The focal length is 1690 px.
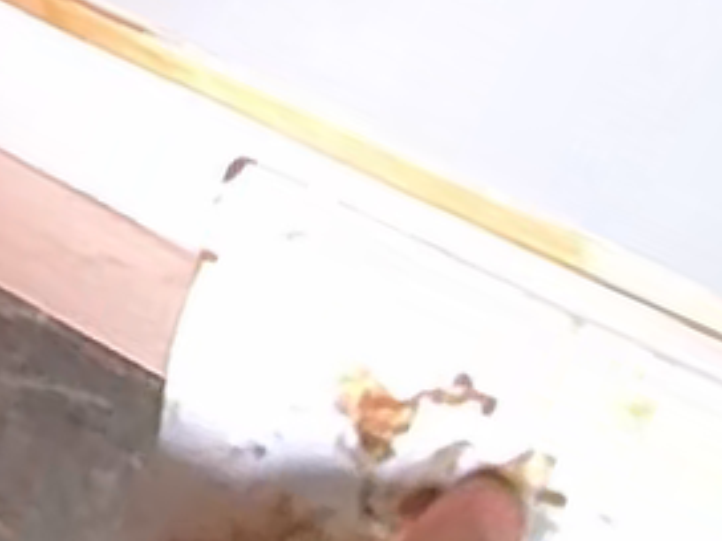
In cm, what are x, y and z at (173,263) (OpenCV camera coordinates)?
(-8.4, -0.3, 75.3)

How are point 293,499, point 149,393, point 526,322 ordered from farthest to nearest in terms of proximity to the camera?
point 149,393
point 293,499
point 526,322

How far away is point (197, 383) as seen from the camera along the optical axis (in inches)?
14.03

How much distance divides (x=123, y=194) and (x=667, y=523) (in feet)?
1.356

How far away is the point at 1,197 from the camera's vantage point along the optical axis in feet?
2.628

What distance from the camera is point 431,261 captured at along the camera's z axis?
0.327 meters

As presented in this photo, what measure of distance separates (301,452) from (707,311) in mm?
89

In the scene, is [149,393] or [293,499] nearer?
[293,499]

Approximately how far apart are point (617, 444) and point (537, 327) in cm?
2.8

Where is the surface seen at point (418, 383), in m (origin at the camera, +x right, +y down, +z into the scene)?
(0.011, 0.022, 0.339)

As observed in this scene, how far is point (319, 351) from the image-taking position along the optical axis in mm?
342

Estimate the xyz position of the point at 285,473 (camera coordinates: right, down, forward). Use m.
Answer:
(-0.016, 0.043, 0.359)

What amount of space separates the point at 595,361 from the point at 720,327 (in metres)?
0.024

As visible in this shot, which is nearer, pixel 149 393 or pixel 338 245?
pixel 338 245

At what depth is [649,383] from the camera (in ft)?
1.057

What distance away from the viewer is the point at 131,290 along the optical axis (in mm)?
831

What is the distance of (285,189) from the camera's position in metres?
0.331

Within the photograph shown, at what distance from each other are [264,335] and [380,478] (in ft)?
0.127

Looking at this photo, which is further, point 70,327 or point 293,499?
point 70,327

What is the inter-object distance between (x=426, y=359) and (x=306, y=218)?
36mm

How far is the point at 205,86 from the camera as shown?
326mm

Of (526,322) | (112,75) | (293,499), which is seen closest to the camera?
(526,322)

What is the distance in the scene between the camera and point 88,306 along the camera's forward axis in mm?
908
